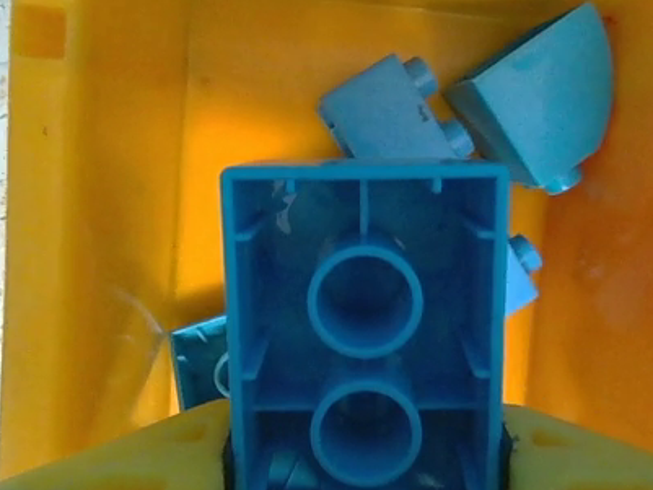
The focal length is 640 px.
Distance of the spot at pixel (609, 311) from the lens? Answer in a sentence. Measured from the camera, the spot at pixel (609, 311) is 13.4 centimeters away.
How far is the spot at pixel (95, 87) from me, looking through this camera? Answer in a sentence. From the viewpoint of this photo, the spot at pixel (95, 87) is 9.3 centimeters away.
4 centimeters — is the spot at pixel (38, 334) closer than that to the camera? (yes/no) No
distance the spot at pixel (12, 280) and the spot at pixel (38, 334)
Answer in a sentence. The Euclidean distance from the spot at pixel (12, 280) to the spot at pixel (38, 334) measures 0.8 centimeters.
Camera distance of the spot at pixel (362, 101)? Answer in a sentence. Looking through the camera, the spot at pixel (362, 101) is about 13.2 centimeters away.
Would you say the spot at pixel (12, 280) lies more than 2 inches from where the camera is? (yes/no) Yes
